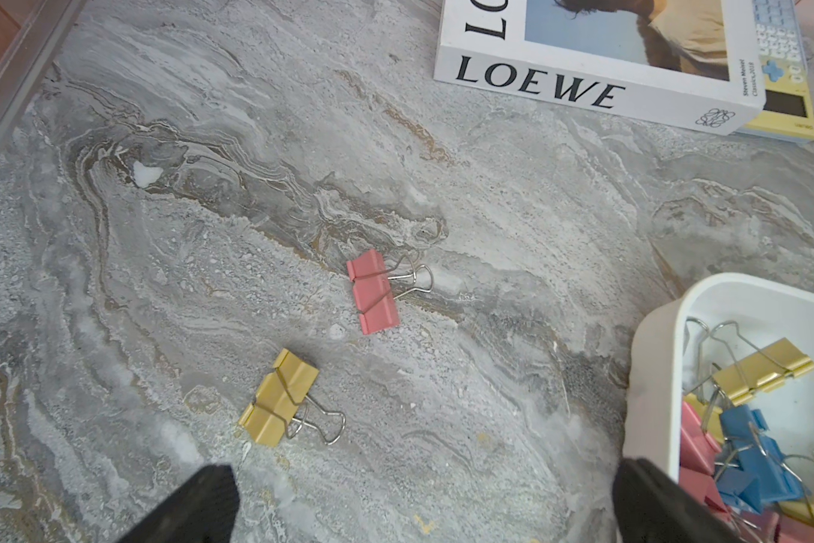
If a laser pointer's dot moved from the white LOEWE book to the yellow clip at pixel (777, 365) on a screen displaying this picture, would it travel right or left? Right.
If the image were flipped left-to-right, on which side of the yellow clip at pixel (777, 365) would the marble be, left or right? Right.
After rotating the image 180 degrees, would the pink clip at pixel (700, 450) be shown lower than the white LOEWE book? No.
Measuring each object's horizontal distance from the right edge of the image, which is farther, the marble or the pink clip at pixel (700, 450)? The marble.
